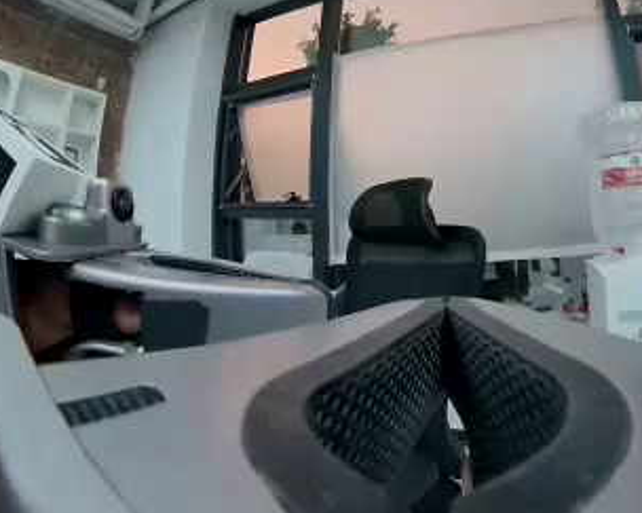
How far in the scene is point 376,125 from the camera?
173.1 cm

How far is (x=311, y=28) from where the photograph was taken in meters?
1.949

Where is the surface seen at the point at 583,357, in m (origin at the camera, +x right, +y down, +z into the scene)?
(0.059, 0.030, 0.062)

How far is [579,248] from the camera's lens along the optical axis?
1191 millimetres

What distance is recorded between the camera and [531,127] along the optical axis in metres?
1.217

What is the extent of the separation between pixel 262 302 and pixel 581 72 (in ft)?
5.704

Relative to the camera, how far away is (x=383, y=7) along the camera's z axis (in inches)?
63.12

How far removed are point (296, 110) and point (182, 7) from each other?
1532 millimetres

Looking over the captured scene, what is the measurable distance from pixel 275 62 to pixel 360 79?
80.2 cm

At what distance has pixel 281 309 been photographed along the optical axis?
13.8 centimetres

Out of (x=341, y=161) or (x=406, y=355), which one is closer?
(x=406, y=355)

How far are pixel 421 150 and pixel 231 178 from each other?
4.915 feet

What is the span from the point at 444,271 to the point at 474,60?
1331mm

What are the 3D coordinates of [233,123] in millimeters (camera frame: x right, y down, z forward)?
(-724, -967, 2444)

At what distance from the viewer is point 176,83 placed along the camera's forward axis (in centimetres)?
228.9

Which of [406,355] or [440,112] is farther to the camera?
[440,112]

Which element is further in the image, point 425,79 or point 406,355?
point 425,79

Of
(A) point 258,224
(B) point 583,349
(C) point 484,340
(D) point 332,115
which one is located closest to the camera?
(B) point 583,349

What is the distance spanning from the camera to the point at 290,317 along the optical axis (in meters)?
0.139

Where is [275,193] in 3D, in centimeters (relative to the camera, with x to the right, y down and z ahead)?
(-32.4, -42.5, 230.9)

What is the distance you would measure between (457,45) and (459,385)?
1.835 metres

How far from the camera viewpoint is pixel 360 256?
3.043 feet

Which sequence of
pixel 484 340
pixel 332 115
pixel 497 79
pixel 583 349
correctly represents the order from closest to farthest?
pixel 583 349 < pixel 484 340 < pixel 497 79 < pixel 332 115
